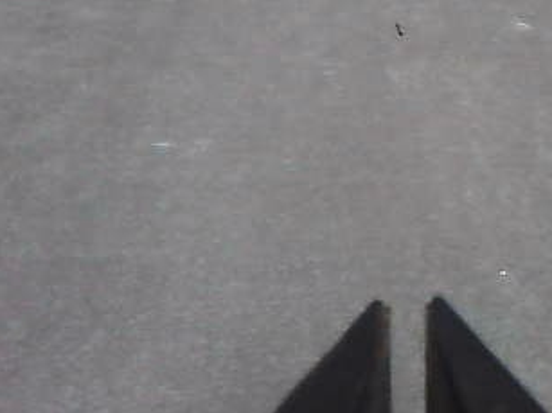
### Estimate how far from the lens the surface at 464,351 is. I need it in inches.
Approximately 4.0 inches

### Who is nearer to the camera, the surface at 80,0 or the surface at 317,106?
The surface at 317,106

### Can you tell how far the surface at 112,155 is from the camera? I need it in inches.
Approximately 14.4 inches

